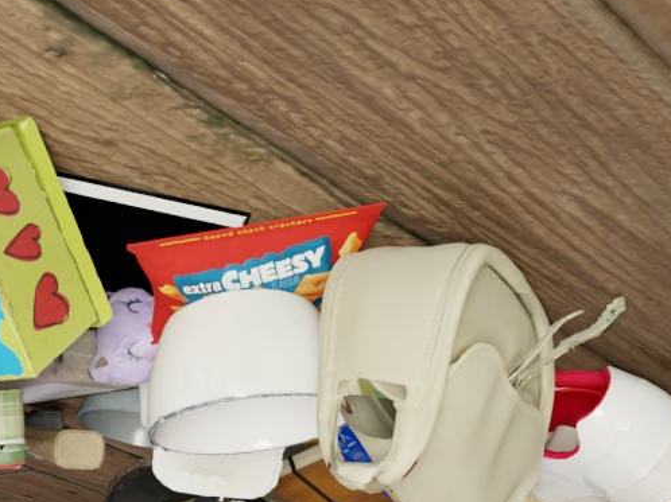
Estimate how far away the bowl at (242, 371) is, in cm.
67.7
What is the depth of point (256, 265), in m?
0.668
